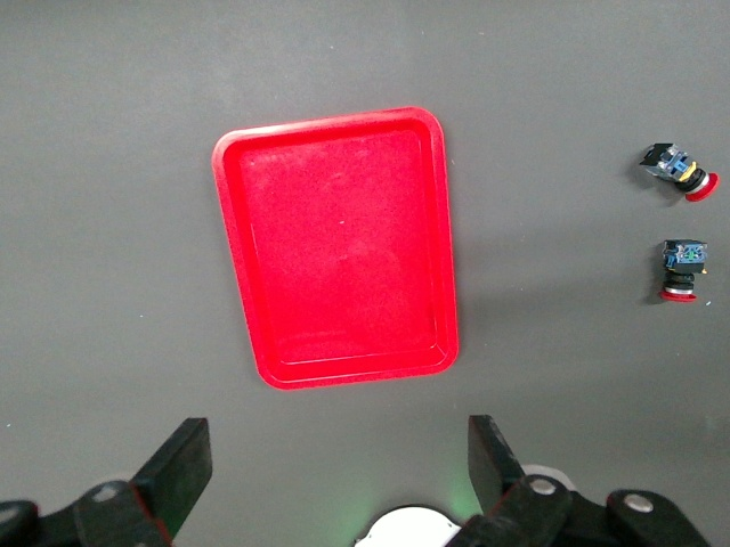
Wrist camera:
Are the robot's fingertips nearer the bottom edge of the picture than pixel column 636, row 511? no
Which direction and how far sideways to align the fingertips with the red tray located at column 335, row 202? left 3.0cm
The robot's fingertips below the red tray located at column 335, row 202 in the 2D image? yes
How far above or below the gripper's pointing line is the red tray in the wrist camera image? up 12.2cm
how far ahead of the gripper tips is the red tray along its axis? 38.8cm
